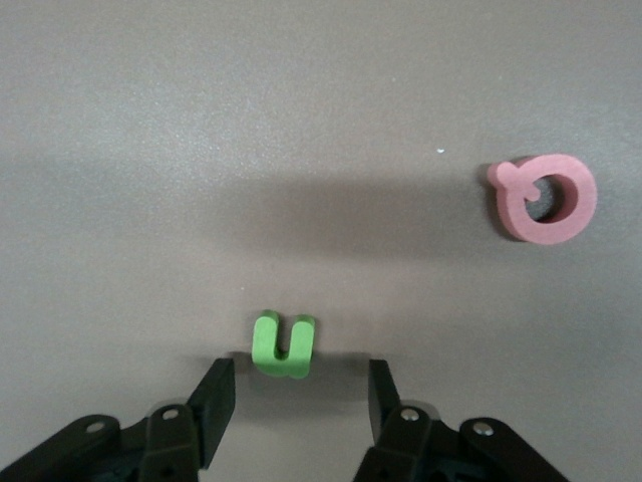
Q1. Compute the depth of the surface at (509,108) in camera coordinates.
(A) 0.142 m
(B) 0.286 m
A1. A

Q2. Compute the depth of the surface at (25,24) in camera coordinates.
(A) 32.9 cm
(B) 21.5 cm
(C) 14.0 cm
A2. C

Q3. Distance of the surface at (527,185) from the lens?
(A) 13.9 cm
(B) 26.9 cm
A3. A

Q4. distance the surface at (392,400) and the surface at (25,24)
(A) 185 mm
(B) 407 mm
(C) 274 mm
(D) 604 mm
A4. A

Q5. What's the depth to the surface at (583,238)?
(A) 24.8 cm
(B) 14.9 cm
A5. B

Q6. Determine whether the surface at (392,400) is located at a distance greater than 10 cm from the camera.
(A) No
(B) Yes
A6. B

